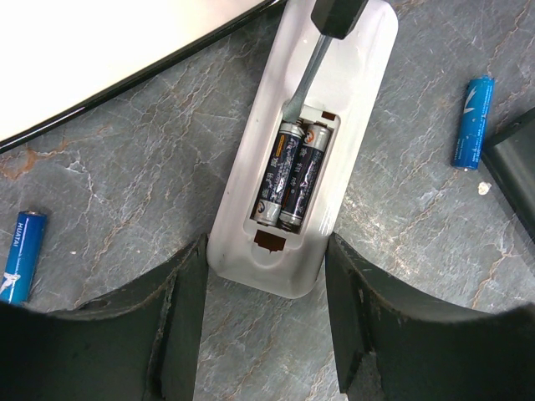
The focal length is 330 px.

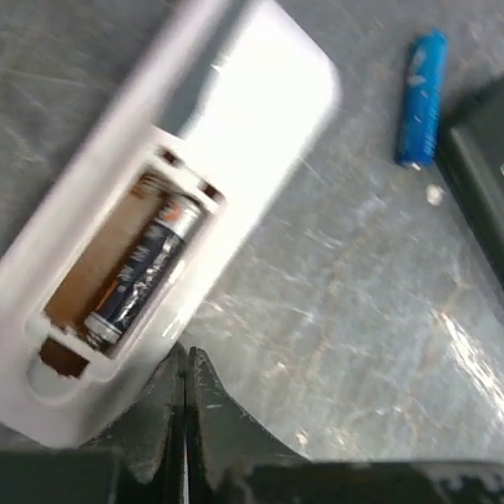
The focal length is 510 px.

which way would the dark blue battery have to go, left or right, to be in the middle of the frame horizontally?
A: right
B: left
B: left
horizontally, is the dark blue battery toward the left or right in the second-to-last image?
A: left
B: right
B: right
